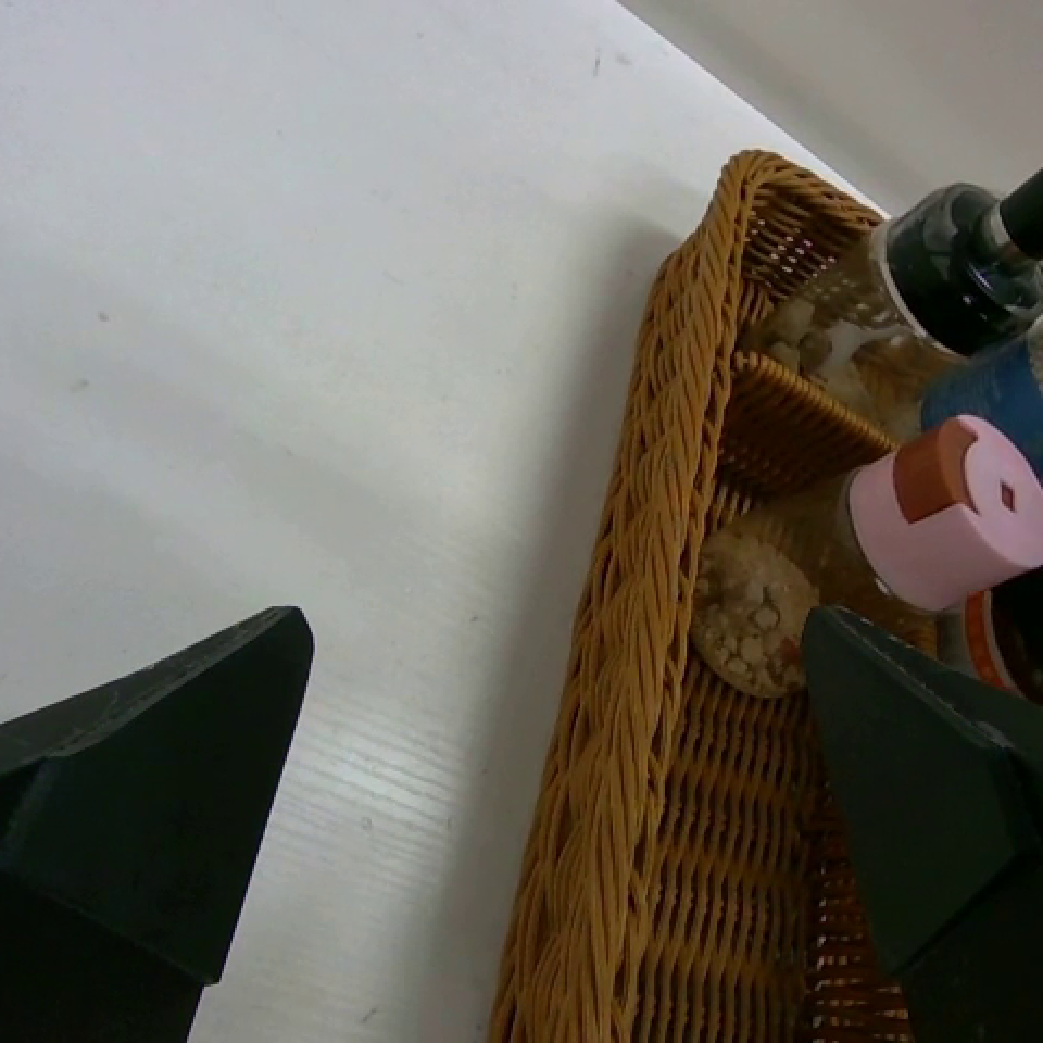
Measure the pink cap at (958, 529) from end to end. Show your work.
True size ≈ 4.3 cm
Endpoints: (909, 444), (990, 585)
Size in the image = √((990 - 909)² + (585 - 444)²) = 163 px
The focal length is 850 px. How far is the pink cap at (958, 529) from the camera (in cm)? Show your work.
Depth = focal length · true size / size in the image = 850 · 4.3 / 163 = 22.4 cm
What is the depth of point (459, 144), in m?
0.35
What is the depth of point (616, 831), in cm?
19.3
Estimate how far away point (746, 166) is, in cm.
33.5
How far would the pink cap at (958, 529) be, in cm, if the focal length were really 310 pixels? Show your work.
Depth = focal length · true size / size in the image = 310 · 4.3 / 163 = 8.2 cm
